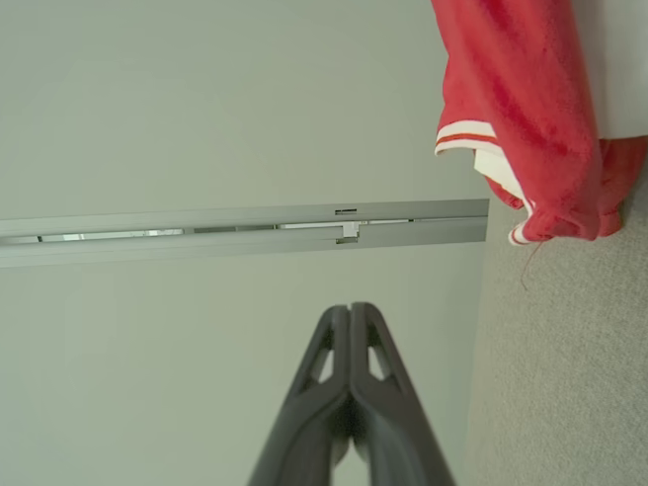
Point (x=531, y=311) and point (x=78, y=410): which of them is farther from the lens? My answer is point (x=78, y=410).
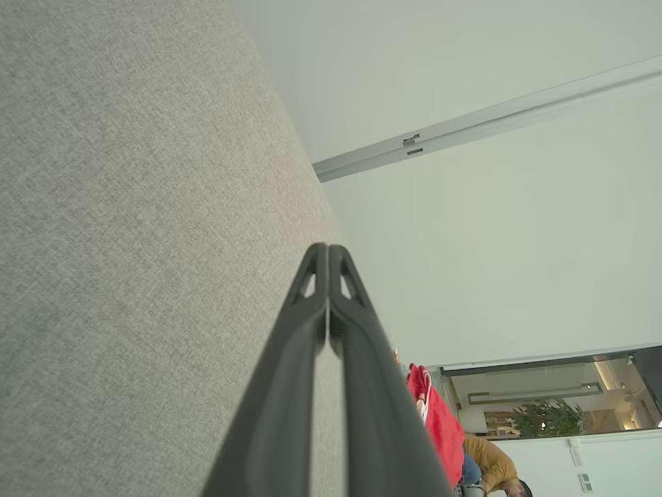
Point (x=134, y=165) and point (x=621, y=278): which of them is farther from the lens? My answer is point (x=621, y=278).
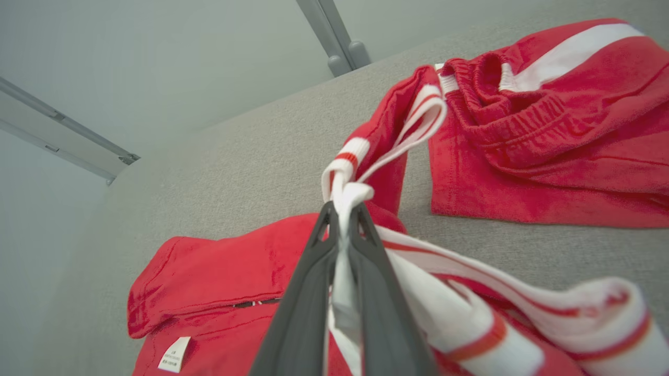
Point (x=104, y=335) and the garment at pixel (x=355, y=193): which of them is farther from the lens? My answer is point (x=104, y=335).
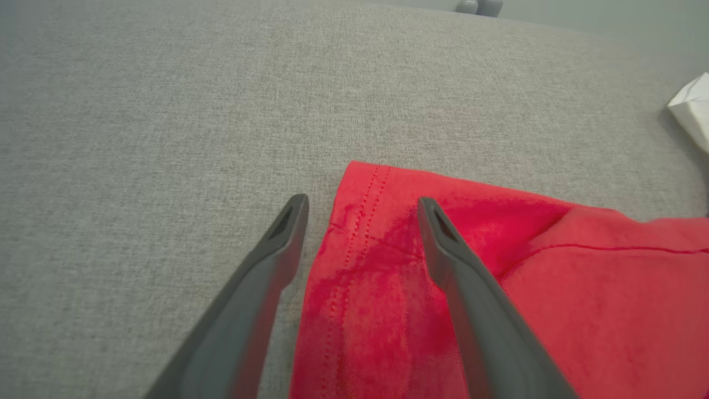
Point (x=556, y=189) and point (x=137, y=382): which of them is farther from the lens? My answer is point (x=556, y=189).
